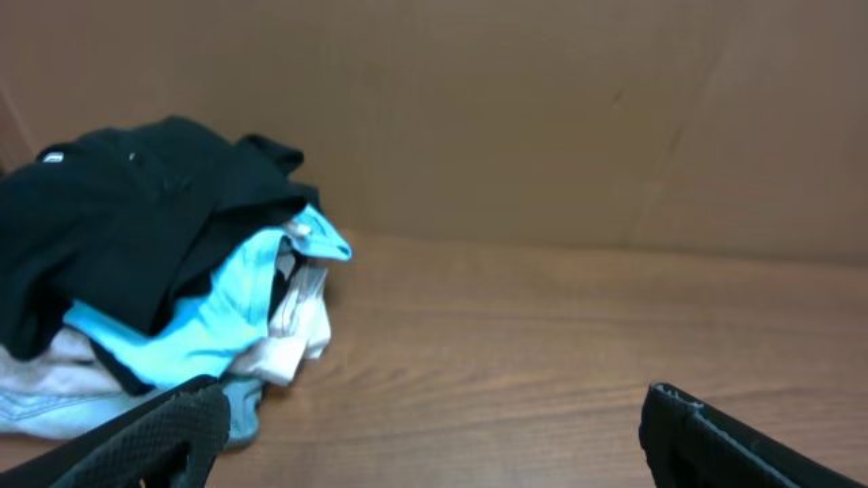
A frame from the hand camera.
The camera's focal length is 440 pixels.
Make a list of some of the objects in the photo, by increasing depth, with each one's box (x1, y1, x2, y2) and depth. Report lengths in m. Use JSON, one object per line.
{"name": "black cloth garment", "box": [0, 117, 319, 361], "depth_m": 0.318}
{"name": "light blue denim garment", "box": [0, 375, 264, 449], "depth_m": 0.319}
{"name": "light blue cloth garment", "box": [0, 389, 161, 439], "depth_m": 0.320}
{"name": "white cloth garment", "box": [0, 327, 122, 396], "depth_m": 0.329}
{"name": "light blue cloth garment", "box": [64, 228, 288, 389], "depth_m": 0.330}
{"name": "light blue cloth garment", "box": [221, 374, 264, 450], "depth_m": 0.347}
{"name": "white cloth garment", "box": [229, 264, 331, 386], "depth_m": 0.429}
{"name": "light blue cloth garment", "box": [290, 205, 351, 262], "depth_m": 0.439}

